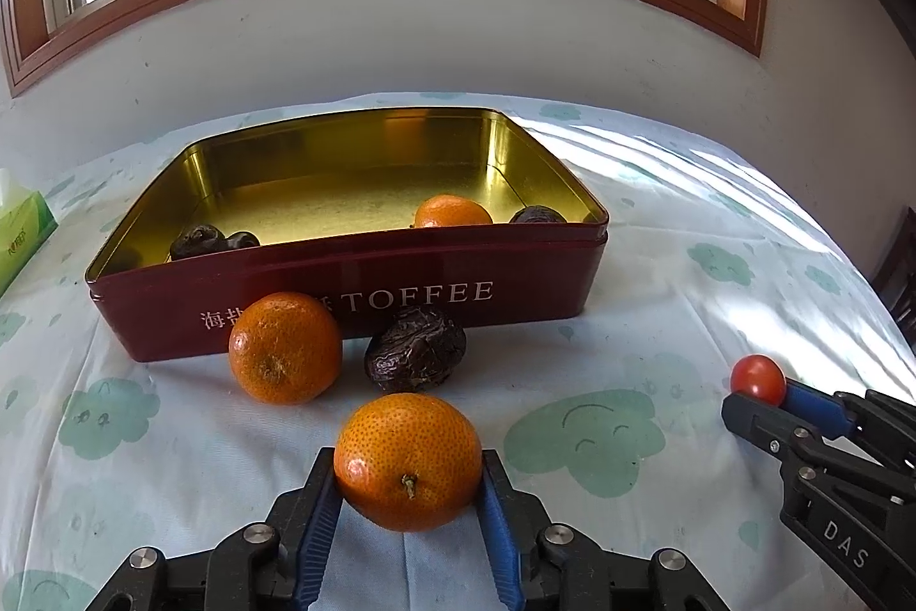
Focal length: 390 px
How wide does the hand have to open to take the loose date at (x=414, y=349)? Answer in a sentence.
I'd estimate 3.5 cm.
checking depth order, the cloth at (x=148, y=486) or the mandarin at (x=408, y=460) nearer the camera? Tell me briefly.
The mandarin, by the look of it.
